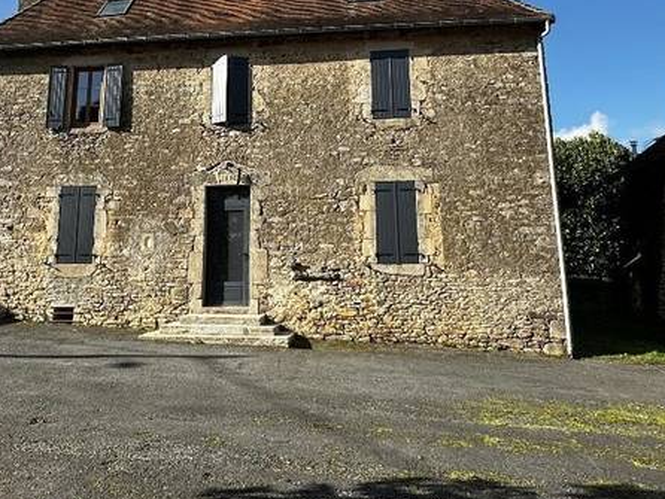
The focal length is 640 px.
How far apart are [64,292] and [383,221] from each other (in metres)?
6.01

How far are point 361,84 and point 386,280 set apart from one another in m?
3.54

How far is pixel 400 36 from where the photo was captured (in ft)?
37.8

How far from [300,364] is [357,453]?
388 centimetres

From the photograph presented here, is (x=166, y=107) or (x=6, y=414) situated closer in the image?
(x=6, y=414)

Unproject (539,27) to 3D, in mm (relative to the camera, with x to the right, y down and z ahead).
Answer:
(3549, -3983, 11230)

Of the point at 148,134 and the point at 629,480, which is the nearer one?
the point at 629,480

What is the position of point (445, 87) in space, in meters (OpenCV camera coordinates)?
(1.94, -3.00, 11.47)

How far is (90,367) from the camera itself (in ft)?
26.1

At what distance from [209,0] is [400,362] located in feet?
27.2

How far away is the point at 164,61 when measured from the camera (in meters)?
11.8

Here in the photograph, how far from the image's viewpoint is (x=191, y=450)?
503 cm

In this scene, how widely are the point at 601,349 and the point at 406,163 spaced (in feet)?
14.9

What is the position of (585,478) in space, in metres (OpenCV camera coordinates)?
(1.66, 1.48, 4.98)

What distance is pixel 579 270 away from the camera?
69.9 ft

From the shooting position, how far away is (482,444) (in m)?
5.67

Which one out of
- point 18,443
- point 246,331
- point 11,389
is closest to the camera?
point 18,443

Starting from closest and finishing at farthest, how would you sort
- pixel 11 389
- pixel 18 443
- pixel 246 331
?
pixel 18 443
pixel 11 389
pixel 246 331

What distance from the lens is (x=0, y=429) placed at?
5207mm

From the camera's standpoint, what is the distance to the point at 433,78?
1149cm

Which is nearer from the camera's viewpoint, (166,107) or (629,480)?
(629,480)

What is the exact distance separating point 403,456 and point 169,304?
733cm

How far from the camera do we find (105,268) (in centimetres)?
1168
